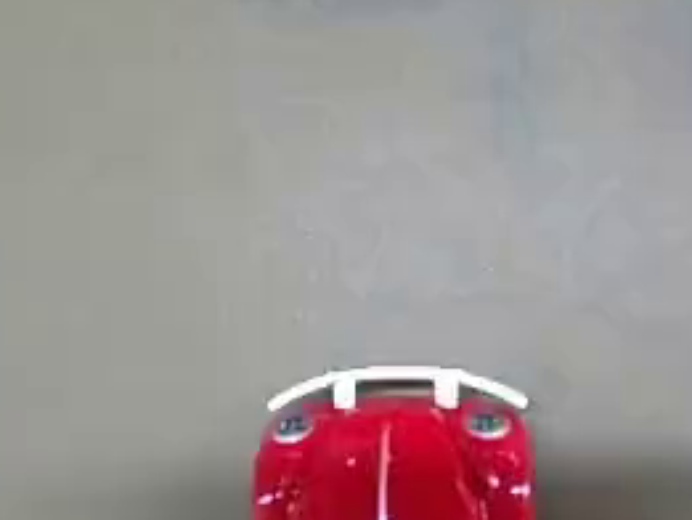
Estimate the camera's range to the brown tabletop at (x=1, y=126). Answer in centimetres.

~19.8 cm

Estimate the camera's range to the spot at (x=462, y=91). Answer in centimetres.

~18.3 cm

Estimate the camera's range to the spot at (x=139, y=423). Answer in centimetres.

~18.7 cm

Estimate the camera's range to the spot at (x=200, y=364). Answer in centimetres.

~18.6 cm

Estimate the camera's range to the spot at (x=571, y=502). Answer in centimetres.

~17.1 cm

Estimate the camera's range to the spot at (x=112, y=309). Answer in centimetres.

~19.1 cm

